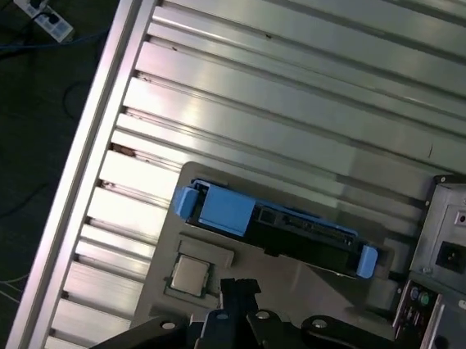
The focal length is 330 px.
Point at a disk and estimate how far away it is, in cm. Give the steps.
Position in the image: (282, 223)
Endpoints: (174, 196), (377, 262)
Span in pixels = √((377 - 174)² + (262 - 196)²) = 213 px
Actual span ≈ 11.4 cm
Depth = focal length × actual span / span in pixels = 330 × 11.4 / 213 = 17.7 cm
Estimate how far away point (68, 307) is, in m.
0.331
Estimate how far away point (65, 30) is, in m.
1.171
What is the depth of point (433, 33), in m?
0.344
